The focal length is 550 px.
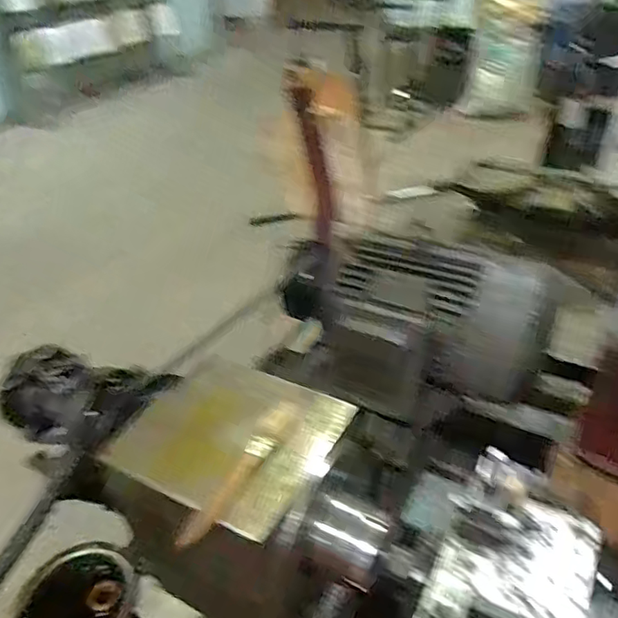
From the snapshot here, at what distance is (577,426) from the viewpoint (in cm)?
59.9

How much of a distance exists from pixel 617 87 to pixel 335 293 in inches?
91.76

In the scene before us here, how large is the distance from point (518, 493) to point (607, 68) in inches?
95.78

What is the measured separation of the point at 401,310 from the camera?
2.317 ft

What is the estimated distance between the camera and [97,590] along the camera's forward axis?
2.135 ft

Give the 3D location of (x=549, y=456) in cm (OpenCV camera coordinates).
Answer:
(26.2, 16.1, 60.6)

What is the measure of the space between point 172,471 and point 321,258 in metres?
0.46

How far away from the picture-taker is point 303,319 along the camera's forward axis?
852 mm

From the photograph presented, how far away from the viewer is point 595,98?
7.956 feet

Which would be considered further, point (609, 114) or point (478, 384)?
point (609, 114)

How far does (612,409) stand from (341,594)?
1.097ft

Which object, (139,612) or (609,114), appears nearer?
(139,612)

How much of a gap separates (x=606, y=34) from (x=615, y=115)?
349mm

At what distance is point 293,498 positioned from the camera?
0.43m

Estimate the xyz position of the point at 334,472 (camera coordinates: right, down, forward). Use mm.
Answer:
(23, 143, 485)

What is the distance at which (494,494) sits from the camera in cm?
50.7

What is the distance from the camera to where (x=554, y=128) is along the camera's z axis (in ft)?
8.47

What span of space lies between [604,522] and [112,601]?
1.842ft

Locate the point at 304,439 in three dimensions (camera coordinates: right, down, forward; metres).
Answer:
(-0.004, 0.111, 0.473)

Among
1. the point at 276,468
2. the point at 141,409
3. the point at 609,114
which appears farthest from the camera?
the point at 609,114

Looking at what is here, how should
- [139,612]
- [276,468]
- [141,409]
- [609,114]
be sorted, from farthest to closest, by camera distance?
[609,114]
[139,612]
[141,409]
[276,468]

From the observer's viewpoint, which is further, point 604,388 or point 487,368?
point 487,368

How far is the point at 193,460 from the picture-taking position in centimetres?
48.3
